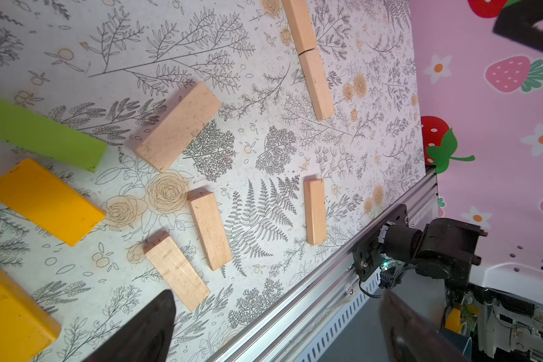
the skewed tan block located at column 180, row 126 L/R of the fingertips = left
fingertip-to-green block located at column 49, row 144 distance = 7 in
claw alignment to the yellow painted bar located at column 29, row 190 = 7 in to the left, 0 in up
